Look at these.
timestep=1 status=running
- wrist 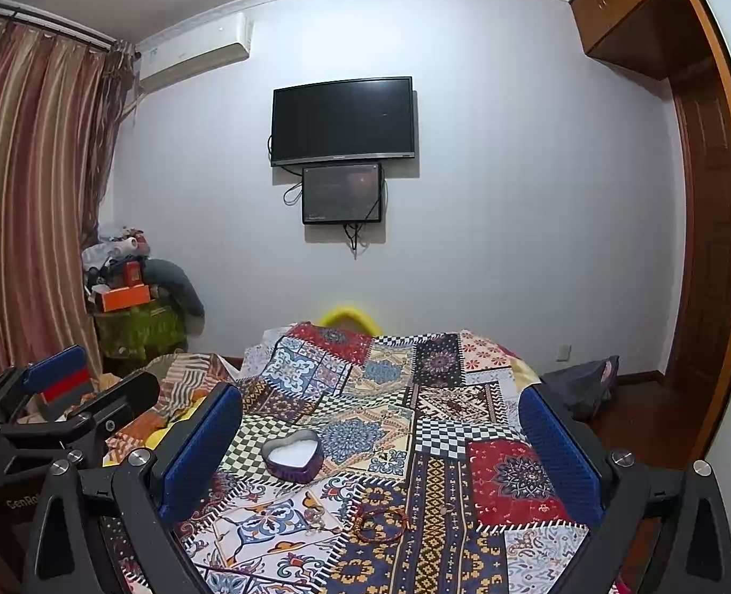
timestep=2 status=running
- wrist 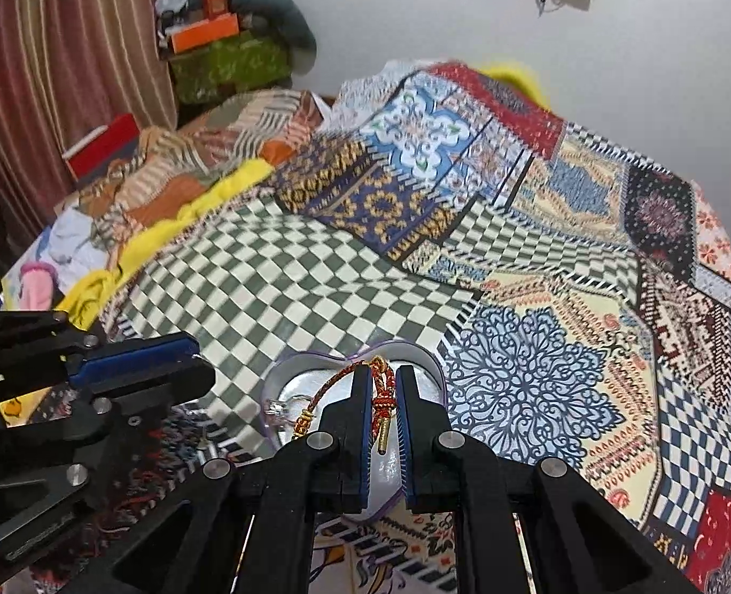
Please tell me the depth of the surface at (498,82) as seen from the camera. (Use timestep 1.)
137 centimeters

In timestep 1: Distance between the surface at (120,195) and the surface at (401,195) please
194 centimeters

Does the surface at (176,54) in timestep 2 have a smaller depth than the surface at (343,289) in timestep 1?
Yes

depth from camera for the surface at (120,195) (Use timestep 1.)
178 centimeters

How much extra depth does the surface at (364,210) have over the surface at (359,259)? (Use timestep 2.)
6 centimeters

